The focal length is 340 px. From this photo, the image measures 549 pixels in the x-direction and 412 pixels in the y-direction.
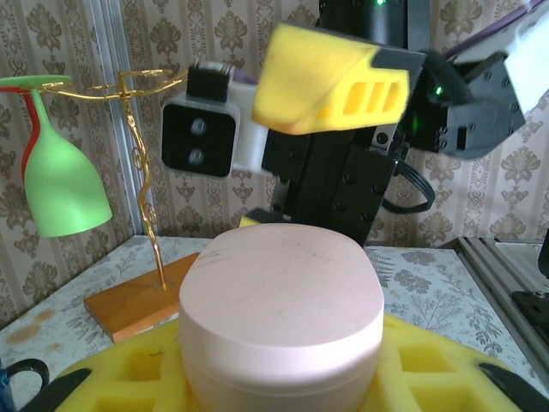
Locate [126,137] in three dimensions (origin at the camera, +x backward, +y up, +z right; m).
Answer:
(-0.753, 0.156, -0.342)

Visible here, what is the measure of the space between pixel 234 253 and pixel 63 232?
0.377 metres

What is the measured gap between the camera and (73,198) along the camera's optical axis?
0.371 meters

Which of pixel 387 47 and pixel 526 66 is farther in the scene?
pixel 526 66

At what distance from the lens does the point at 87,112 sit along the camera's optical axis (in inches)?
26.05

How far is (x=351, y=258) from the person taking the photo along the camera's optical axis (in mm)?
74

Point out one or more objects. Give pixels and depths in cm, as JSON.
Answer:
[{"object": "case", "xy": [282, 300], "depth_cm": 5.7}]

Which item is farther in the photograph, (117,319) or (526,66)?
(117,319)

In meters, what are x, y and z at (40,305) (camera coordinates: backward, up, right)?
(-0.535, -0.161, -0.383)

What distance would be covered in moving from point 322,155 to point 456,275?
1.682 ft

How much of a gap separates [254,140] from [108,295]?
462 millimetres

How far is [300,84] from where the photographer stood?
0.091 meters

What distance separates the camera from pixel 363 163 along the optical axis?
16.0 cm

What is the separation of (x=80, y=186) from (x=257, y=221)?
0.293 m

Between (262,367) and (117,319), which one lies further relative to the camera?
(117,319)

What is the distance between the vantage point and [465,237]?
70.4 cm

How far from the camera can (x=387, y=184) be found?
0.159 metres

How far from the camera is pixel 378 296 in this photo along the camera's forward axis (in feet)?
0.200
